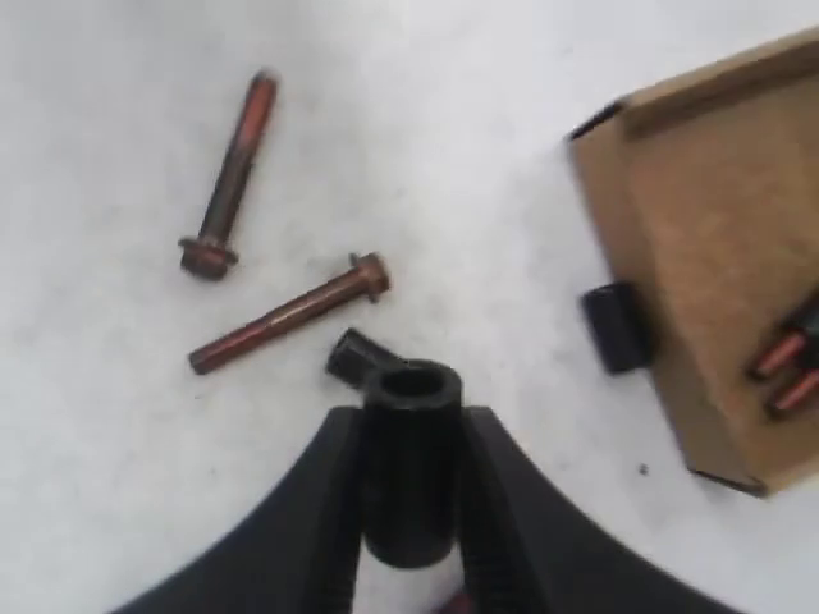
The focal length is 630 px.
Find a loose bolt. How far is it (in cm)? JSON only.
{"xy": [289, 312], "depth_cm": 21.9}
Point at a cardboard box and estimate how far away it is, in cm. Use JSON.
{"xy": [692, 230], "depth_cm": 26.7}
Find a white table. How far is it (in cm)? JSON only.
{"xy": [103, 422], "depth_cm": 21.3}
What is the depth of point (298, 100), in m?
0.233
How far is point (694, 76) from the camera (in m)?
0.224
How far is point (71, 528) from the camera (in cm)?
20.9
